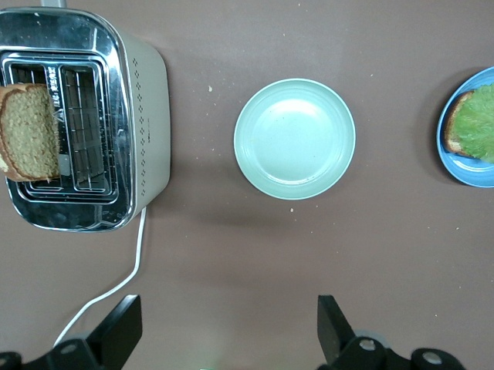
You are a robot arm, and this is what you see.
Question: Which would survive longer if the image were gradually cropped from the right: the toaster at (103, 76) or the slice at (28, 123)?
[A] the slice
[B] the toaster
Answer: [A] the slice

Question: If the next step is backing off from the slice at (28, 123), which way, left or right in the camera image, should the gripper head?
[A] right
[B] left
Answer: [A] right

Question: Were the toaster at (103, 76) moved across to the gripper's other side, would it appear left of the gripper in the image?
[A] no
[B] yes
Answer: [A] no

